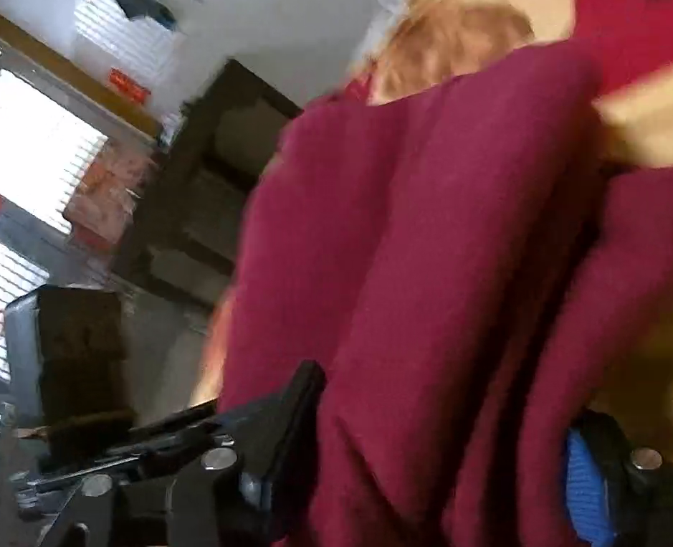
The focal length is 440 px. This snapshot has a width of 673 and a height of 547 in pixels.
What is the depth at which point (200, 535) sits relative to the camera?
6.6cm

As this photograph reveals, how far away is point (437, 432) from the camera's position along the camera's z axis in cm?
9.2

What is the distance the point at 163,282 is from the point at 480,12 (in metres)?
2.233

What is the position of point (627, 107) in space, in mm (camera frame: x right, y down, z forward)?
(142, -84, 175)

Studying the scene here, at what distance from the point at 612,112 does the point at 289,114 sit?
1926 mm

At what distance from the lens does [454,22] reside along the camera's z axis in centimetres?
38.9

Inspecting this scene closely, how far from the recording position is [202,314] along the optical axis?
247.5 centimetres

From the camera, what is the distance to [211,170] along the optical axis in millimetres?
2548

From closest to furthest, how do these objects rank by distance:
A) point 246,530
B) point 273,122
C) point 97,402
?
1. point 246,530
2. point 97,402
3. point 273,122

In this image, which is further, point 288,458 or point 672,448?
point 672,448

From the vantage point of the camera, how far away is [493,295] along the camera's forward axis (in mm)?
98

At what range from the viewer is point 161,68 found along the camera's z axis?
6.438ft

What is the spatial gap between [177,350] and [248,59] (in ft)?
5.203

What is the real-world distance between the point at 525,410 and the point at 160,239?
1644 millimetres

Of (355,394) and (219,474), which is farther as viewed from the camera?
(355,394)

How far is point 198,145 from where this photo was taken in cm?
167.2

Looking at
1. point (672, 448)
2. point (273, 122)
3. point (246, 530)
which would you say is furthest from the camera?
point (273, 122)

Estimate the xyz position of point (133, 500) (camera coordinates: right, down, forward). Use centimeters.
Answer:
(-4.6, 4.8, 8.0)

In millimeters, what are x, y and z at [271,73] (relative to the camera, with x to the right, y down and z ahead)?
(-313, -866, 1798)

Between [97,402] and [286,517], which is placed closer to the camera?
[286,517]

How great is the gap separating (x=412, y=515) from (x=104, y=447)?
0.579 ft

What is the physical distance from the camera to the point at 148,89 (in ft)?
7.055

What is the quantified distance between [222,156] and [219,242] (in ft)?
1.639
